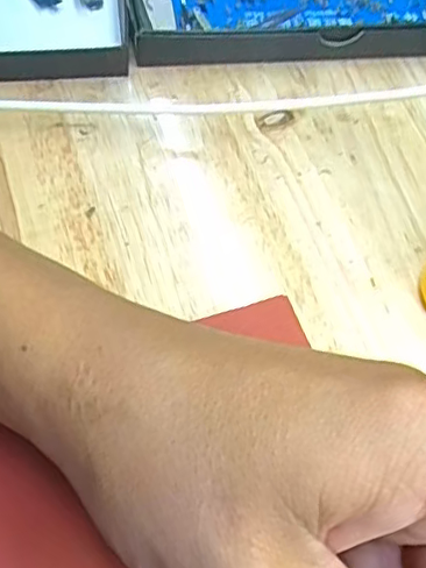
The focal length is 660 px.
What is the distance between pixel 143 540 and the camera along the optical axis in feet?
0.43

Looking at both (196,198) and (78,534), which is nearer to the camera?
(78,534)

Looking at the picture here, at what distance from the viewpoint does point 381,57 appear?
1.005 feet

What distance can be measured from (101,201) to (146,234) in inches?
0.91

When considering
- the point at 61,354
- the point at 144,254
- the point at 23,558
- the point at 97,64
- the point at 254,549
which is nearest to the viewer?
the point at 254,549

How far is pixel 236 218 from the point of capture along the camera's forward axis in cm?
25.5

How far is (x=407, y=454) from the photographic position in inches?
4.80

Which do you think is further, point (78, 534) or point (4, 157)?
point (4, 157)

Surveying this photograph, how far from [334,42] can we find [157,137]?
0.09 m

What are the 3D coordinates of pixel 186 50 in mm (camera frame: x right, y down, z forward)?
(-12, -100, 289)

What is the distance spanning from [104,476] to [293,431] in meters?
0.04

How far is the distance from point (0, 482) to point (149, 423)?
0.08m

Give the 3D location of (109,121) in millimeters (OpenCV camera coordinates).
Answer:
(-43, -67, 274)

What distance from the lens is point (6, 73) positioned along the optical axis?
28.4 cm

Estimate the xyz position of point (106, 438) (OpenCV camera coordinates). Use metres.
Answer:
(-0.022, 0.032, 0.136)

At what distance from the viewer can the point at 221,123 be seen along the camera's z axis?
0.28 m

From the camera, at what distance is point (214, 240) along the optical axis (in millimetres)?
249

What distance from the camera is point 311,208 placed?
0.857 feet

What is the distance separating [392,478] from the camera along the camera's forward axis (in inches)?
4.82

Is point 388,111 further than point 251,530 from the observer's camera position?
Yes

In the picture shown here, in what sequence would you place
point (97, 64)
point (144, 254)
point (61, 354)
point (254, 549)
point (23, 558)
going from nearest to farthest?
point (254, 549) → point (61, 354) → point (23, 558) → point (144, 254) → point (97, 64)

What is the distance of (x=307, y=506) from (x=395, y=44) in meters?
0.24

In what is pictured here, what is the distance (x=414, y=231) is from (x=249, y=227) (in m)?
0.06
